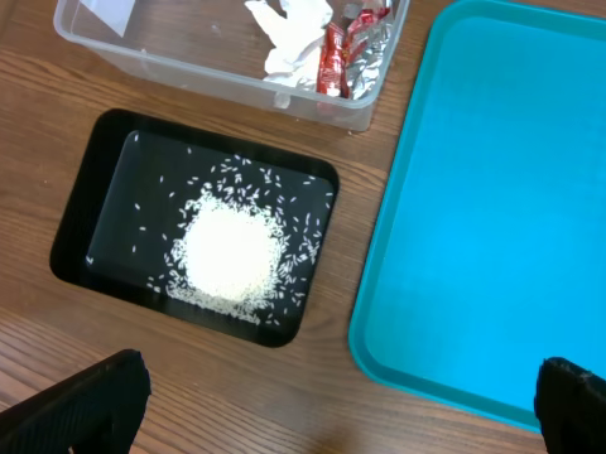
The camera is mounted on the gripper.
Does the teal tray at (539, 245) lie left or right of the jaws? right
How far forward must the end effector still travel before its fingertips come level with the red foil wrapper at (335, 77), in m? ~0.358 m
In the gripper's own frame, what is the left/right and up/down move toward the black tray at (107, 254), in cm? left by 26.0 cm and down by 15.0 cm
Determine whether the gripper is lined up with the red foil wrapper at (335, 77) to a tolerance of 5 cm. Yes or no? yes
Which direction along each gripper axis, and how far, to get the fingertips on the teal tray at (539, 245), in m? right by 0.196 m, down by 0.123 m and forward by 0.290 m
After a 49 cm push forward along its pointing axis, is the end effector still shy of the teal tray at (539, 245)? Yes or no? no
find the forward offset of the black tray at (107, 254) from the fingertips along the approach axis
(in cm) ~31.9 cm
